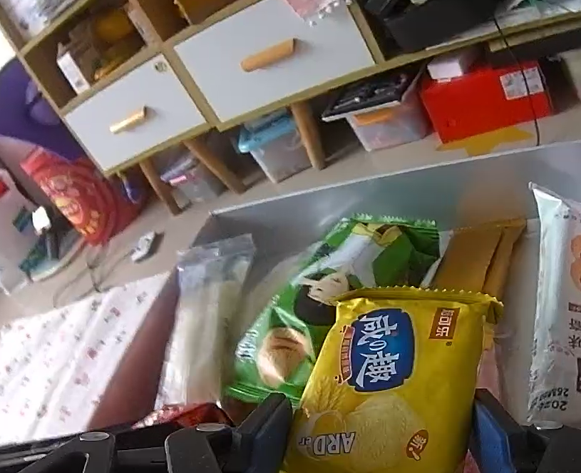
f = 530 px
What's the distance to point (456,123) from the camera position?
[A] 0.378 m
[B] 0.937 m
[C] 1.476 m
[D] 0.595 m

[B] 0.937 m

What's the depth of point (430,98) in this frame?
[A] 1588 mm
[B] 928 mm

[B] 928 mm

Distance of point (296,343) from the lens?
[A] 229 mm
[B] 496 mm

[A] 229 mm

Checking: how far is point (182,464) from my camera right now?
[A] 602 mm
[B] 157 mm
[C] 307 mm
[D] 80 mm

[D] 80 mm

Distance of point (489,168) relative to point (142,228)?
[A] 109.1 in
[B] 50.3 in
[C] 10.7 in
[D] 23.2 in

[B] 50.3 in

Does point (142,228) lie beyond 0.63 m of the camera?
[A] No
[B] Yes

[B] Yes

